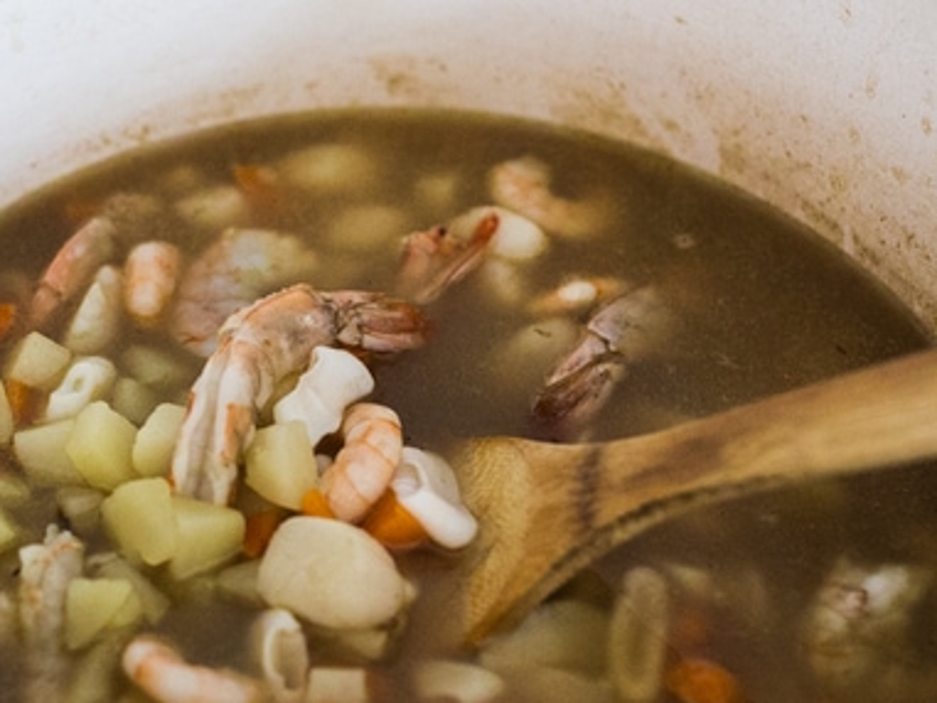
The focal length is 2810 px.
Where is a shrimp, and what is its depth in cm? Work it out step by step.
Location: (269, 365)
Endpoints: (170, 463), (370, 291)
Apparent size = √((370 - 170)² + (463 - 291)²) = 264 px
Real size ≈ 5.6 cm
Distance = focal length × real size / apparent size = 2810 × 5.6 / 264 = 59.6 cm
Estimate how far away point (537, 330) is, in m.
0.624
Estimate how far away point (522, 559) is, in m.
0.555
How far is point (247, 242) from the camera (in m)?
0.643
